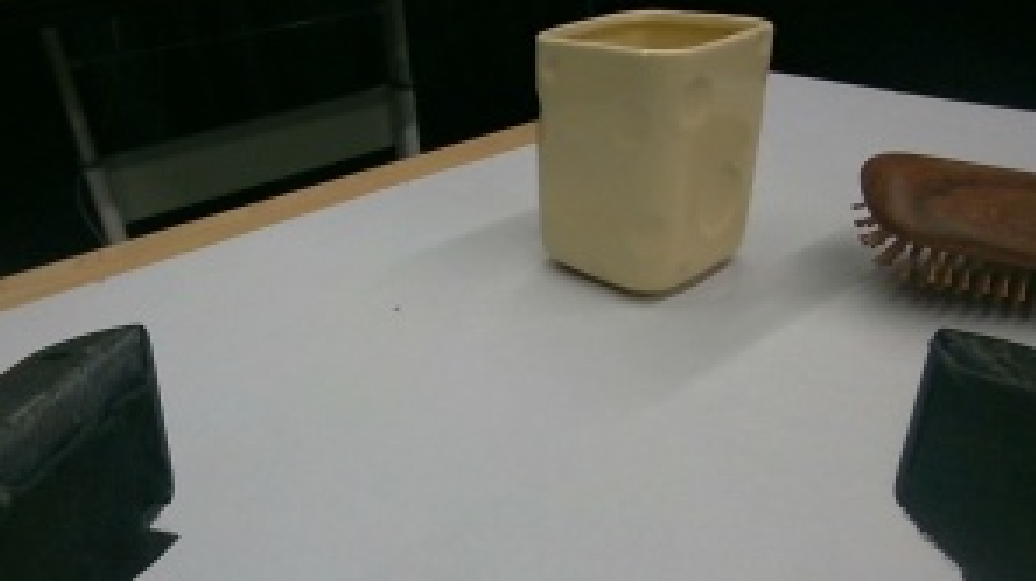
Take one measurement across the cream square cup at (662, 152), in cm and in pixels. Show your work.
Actual span ~ 9.5 cm
Opposite edges: (540, 152), (754, 152)
Span in the image = 754 - 540 = 214 px
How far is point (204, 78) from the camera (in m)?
1.790
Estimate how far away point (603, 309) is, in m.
0.352
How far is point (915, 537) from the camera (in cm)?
22.6
